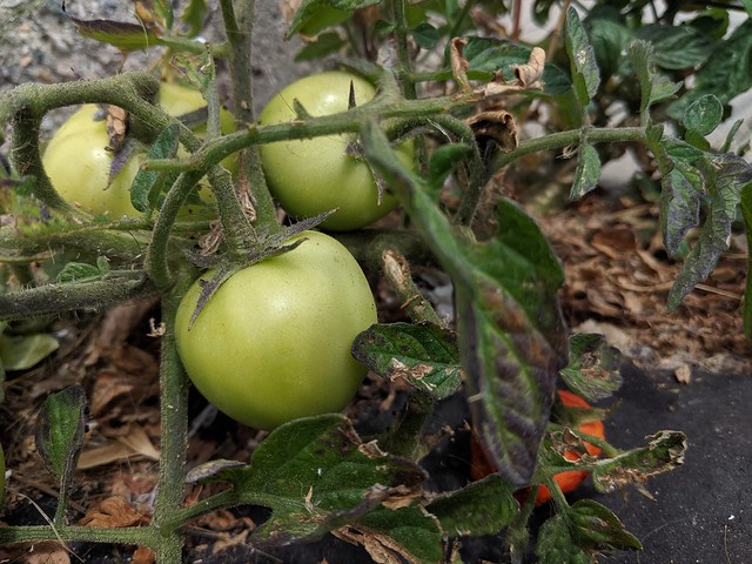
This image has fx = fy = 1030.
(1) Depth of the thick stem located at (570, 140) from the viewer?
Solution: 39.4 cm
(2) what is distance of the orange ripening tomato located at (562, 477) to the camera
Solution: 42.5 cm
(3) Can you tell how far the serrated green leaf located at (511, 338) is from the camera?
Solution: 29.7 cm
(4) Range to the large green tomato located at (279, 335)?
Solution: 38.3 cm
